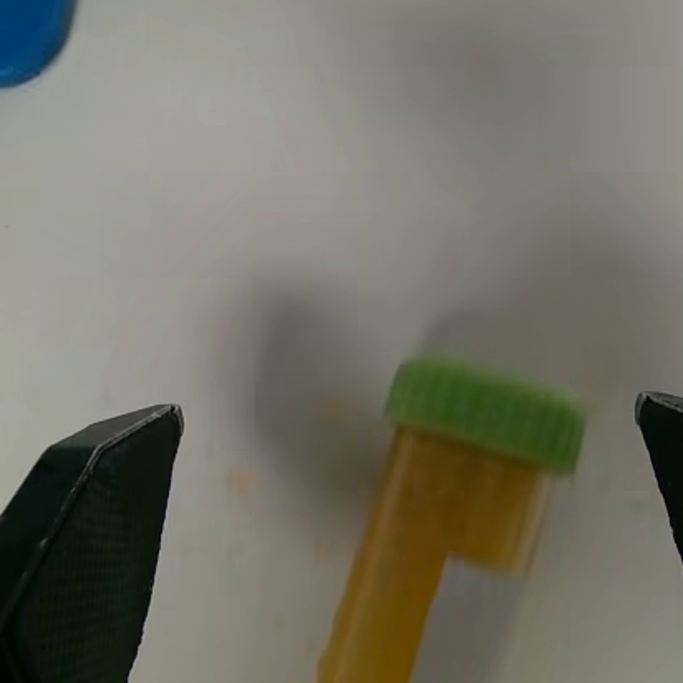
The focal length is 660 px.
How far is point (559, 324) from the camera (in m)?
0.125
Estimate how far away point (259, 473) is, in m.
0.122
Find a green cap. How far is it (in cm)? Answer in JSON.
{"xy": [508, 416], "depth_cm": 10.8}
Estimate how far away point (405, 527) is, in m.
0.111
